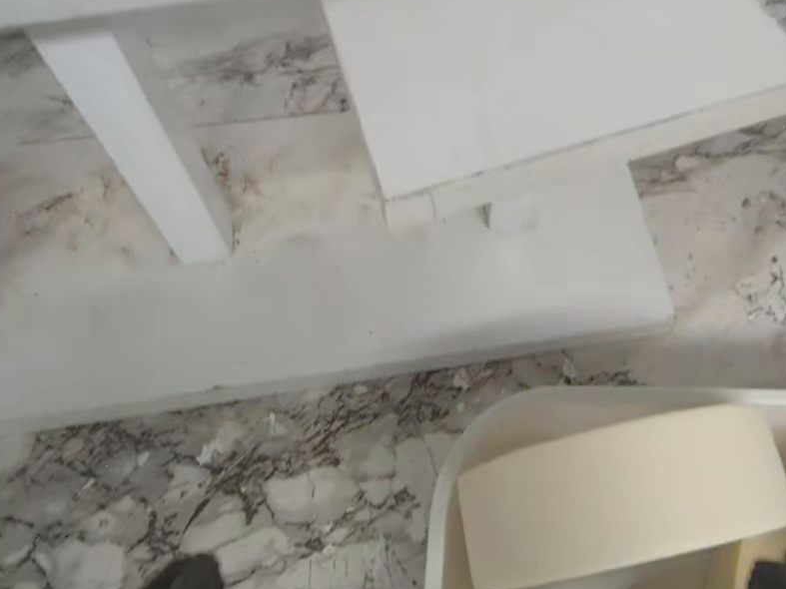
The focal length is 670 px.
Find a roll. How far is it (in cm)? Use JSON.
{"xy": [641, 490], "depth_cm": 19.8}
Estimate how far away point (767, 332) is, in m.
0.357
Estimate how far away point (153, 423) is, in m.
0.318
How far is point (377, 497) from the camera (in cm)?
30.6
